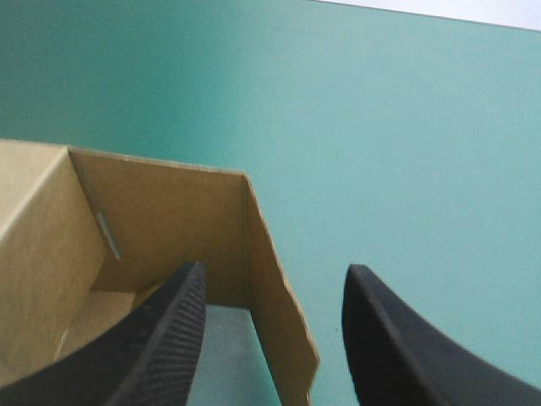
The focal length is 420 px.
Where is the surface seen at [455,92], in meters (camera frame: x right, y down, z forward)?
(0.210, -0.103, 0.476)

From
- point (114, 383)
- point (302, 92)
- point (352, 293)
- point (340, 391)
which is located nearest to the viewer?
point (114, 383)

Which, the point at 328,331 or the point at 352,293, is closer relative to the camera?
the point at 352,293

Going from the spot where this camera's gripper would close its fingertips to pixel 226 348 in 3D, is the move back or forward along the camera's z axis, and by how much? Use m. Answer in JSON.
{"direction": "forward", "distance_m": 0.241}

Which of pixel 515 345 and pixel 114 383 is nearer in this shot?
pixel 114 383

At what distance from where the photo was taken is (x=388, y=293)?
0.10 meters

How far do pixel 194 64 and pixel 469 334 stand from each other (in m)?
0.40

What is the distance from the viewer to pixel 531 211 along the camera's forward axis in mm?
419

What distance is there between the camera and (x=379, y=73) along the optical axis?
0.48 meters

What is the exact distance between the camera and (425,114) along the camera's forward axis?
462 millimetres

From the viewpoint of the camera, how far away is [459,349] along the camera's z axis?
0.08m

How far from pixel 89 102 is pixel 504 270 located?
1.494 feet

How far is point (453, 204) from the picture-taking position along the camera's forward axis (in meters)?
0.42

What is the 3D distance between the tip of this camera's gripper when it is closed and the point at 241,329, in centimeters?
26.7

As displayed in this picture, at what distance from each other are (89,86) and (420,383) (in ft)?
1.59

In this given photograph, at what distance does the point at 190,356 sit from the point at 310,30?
18.31 inches

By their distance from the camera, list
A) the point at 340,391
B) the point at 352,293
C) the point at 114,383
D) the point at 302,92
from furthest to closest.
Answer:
1. the point at 302,92
2. the point at 340,391
3. the point at 352,293
4. the point at 114,383

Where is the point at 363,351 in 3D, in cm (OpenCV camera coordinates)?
(2.3, 4.0, 10.1)

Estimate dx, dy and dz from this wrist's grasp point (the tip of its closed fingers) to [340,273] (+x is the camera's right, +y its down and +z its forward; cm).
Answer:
(6.5, 5.2, 26.9)

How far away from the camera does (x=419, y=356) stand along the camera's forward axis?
7.5 centimetres

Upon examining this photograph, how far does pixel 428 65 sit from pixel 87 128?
0.39 metres

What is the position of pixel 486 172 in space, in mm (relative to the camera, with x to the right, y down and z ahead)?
(224, -11, 435)

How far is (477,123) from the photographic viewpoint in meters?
0.46

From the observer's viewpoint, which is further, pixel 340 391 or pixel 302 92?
pixel 302 92

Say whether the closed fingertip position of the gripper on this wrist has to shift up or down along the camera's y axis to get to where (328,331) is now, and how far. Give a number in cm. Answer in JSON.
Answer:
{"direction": "down", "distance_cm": 9.9}

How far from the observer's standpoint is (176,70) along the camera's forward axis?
48.6 cm
